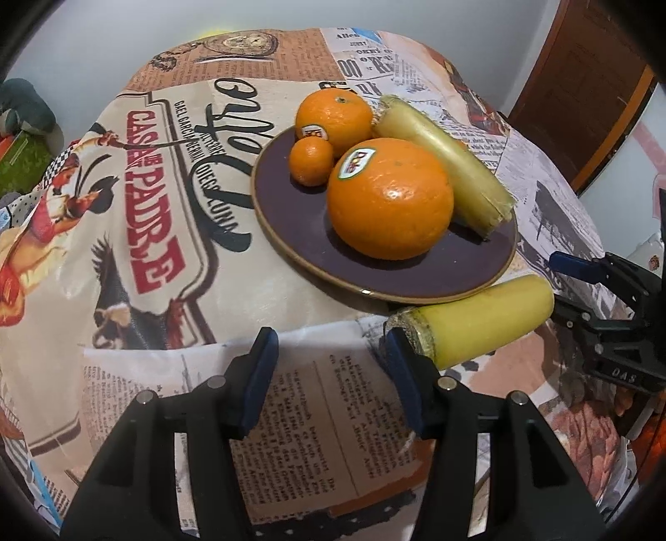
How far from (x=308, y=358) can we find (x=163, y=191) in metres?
0.163

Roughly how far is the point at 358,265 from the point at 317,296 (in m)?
0.027

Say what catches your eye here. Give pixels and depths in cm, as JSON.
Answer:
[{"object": "newspaper-print cloth", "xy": [175, 233], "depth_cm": 14.0}]

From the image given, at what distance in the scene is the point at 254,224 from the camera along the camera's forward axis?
0.149 meters

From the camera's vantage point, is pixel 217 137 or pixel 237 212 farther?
pixel 217 137

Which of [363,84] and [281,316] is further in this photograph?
[363,84]

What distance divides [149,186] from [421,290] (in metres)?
0.214

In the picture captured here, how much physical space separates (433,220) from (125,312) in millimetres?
173

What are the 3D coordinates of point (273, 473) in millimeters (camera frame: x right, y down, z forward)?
(-28, 97, 89)

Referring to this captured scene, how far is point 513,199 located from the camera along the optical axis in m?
0.131

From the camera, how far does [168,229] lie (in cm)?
14.0

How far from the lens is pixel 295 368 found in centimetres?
11.5

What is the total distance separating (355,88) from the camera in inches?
11.16

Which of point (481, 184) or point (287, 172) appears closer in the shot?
point (481, 184)

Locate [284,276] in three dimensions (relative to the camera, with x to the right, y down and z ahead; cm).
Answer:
(-2.6, 0.5, 13.6)

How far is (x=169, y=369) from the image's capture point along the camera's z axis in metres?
0.108

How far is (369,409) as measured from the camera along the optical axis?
0.110m

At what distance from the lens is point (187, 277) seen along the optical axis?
12.9 centimetres
